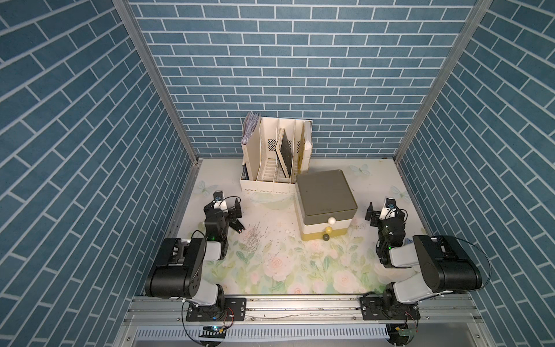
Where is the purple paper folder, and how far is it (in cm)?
(252, 119), 97.5 cm
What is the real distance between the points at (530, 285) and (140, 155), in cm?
131.1
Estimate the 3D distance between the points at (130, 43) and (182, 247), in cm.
76.6
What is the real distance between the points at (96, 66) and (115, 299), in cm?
72.7
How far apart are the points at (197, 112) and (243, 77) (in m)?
0.300
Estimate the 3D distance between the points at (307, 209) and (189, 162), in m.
0.812
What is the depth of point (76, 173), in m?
0.563
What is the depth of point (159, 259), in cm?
47.1
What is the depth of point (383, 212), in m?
0.817
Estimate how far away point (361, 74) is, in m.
0.904
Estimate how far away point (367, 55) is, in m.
0.844
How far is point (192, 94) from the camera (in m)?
0.974
